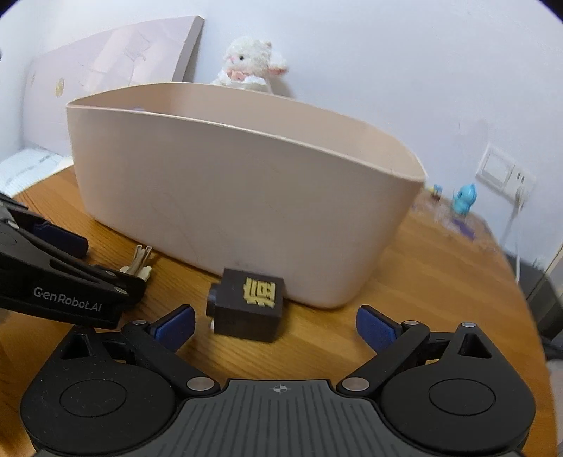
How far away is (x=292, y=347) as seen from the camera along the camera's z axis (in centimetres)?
16.4

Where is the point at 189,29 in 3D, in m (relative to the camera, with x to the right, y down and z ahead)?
(-0.234, -0.567, 0.478)

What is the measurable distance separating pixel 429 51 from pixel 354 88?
0.671 ft

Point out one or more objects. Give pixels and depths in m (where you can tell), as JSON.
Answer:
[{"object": "white plush lamb", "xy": [252, 63], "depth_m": 0.444}, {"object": "cord", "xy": [518, 202]}, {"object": "cube", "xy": [248, 304], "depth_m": 0.145}, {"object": "clip", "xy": [139, 264], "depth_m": 0.179}]

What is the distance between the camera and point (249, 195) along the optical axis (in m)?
0.134

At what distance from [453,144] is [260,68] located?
17.68 inches

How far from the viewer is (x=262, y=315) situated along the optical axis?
143 millimetres

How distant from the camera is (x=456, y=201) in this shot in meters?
0.473

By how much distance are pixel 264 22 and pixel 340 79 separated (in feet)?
0.793

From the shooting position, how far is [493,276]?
0.300 meters

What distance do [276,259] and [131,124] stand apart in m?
0.120

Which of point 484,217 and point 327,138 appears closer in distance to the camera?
point 327,138

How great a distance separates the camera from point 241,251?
161mm

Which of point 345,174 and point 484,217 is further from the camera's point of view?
point 484,217

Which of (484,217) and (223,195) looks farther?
(484,217)

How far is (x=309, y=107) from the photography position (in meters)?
0.271

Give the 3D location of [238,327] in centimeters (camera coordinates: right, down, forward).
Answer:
(-2.4, 4.8, 15.2)

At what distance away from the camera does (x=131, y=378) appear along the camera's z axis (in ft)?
0.175
